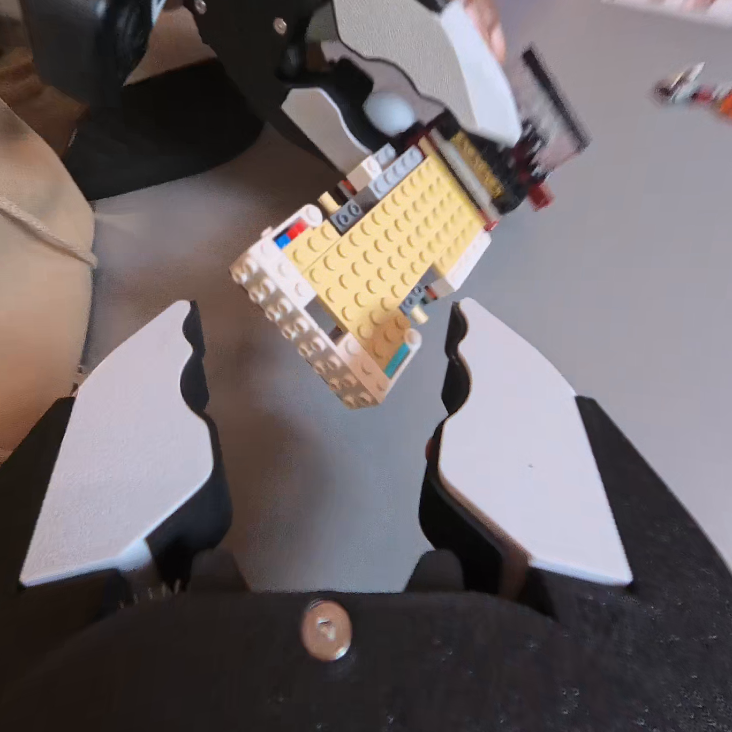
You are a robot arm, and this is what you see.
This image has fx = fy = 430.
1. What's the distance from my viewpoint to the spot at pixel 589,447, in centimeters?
roughly 8.3 centimeters
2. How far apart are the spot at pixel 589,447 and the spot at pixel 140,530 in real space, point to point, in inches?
roughly 3.0 inches
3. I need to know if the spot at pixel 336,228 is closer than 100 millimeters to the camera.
no
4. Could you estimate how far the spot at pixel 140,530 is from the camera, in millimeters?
roughly 63 millimeters
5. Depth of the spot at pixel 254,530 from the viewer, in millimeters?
roughly 198 millimeters
